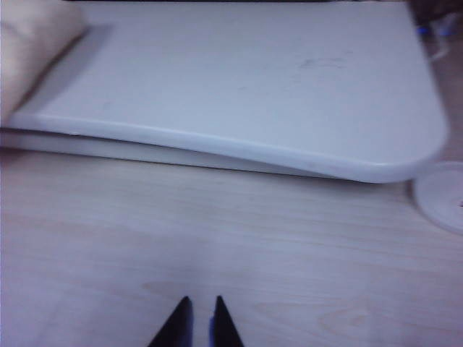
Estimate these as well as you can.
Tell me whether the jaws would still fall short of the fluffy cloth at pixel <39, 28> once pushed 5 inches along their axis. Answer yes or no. yes
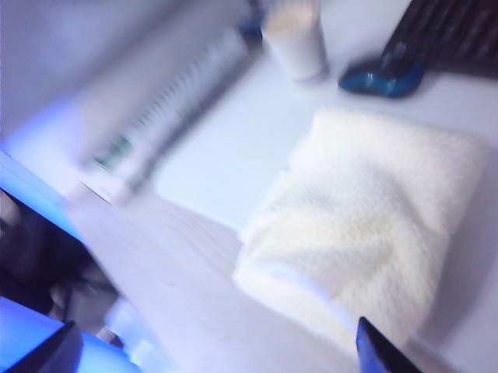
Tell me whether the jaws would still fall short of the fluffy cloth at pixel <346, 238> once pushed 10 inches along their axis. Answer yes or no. no
